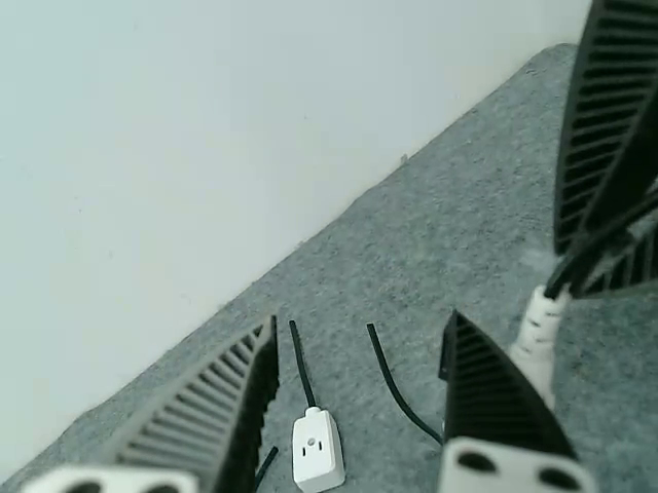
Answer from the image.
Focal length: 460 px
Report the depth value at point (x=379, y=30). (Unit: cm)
Approx. 57.4 cm
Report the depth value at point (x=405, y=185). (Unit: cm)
Approx. 58.5 cm
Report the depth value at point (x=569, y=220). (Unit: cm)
Approx. 11.9 cm
